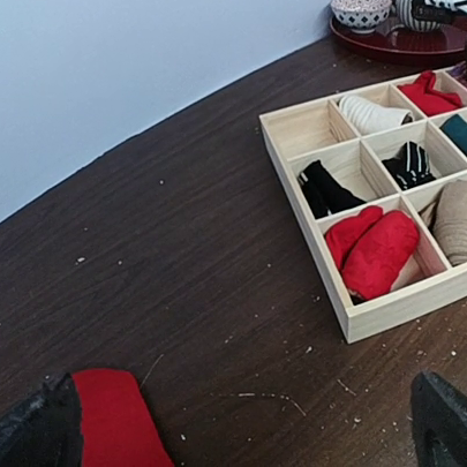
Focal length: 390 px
**Are the gripper and the wooden box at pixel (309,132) aligned to within 30 millimeters? Answer yes or no.**
No.

**How far is it, along the gripper's heading, from the fingertips to the wooden box? [mm]**
Approximately 388 millimeters.

